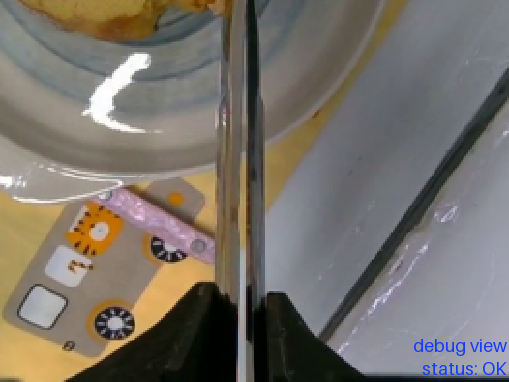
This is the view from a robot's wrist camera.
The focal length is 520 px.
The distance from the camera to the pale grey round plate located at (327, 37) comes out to 0.208 metres.
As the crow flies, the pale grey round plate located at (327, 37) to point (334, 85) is 0.020 metres.
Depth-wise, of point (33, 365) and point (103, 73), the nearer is point (103, 73).
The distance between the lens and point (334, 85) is 0.202 metres.
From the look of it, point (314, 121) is 0.227 metres from the camera.
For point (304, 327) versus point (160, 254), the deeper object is point (160, 254).
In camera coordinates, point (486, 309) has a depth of 0.255 metres.
